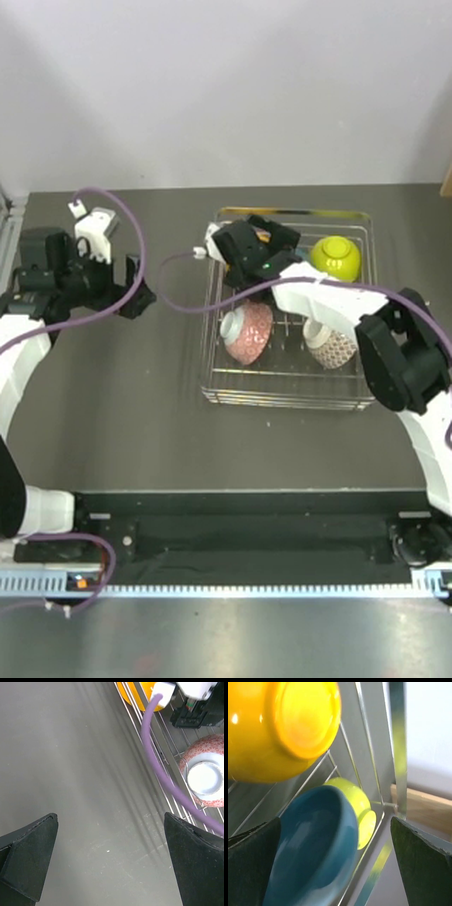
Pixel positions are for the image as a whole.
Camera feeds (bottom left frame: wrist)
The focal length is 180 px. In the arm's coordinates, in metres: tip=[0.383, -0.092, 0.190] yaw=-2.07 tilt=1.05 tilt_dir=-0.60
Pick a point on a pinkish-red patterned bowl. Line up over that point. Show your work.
Pinkish-red patterned bowl: at (221, 770)
Spot straight below the gripper: (93, 821)
Gap right in the image ≈ 0.160 m
Gap up in the image ≈ 0.064 m
Image right, in the arm's axes = (cos(yaw), sin(yaw)) = (cos(-2.07), sin(-2.07)) = (-0.479, -0.878)
Image up, in the arm's axes = (-sin(yaw), cos(yaw)) = (0.878, -0.479)
Move = gap right × image right + gap up × image up = 0.160 × (-0.479, -0.878) + 0.064 × (0.878, -0.479) = (-0.020, -0.171) m
New position = tip + move = (0.383, -0.092) + (-0.020, -0.171) = (0.363, -0.263) m
Distance to move = √((-0.020)² + (-0.171)²) = 0.172 m
Lined up already (within 0.02 m)? 0.172 ≥ 0.02, so no
